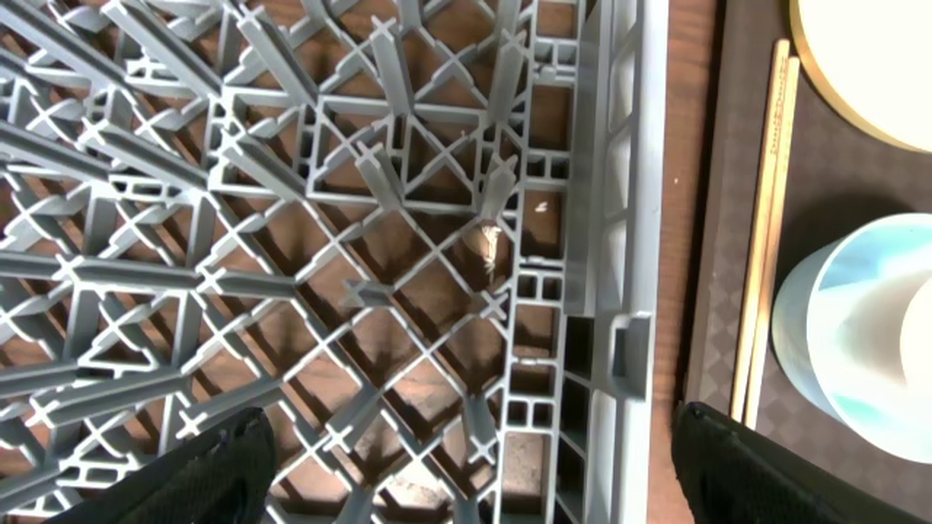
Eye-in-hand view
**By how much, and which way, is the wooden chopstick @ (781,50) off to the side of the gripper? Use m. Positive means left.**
-0.19

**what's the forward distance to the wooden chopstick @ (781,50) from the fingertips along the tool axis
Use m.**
0.24

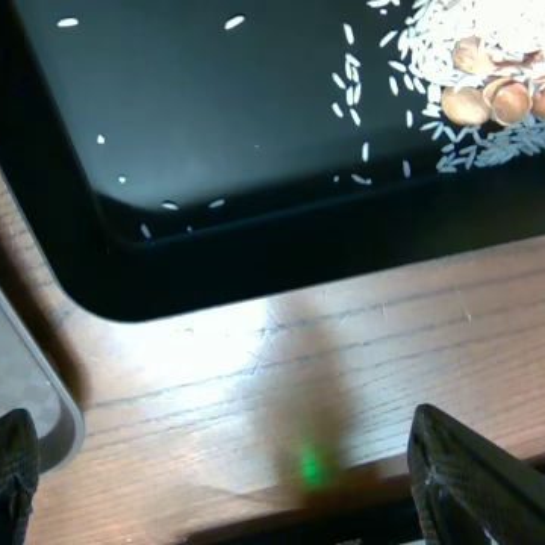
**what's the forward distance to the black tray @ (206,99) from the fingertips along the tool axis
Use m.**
0.11

